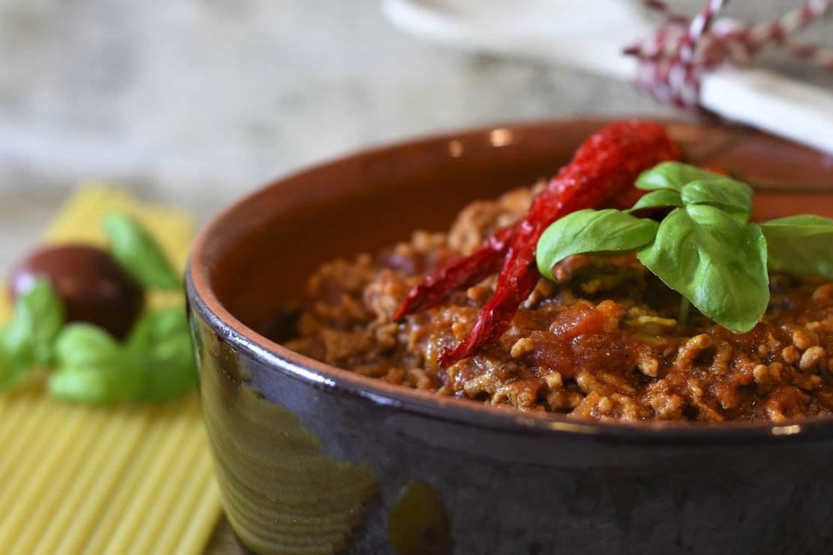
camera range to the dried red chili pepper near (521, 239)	264 mm
